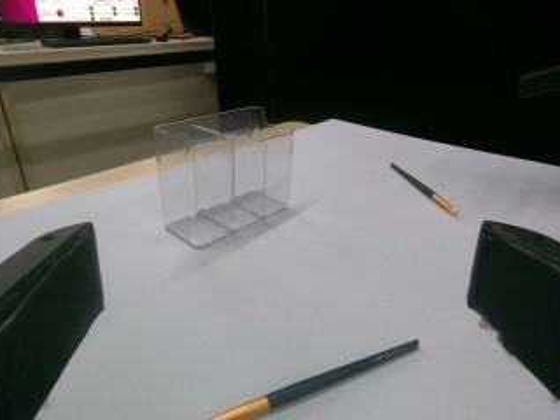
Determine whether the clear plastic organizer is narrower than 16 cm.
Yep.
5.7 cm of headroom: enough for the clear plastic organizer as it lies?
Nope.
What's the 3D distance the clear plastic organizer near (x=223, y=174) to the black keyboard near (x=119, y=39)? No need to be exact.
~153 cm.
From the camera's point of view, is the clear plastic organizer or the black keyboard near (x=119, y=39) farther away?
The black keyboard.
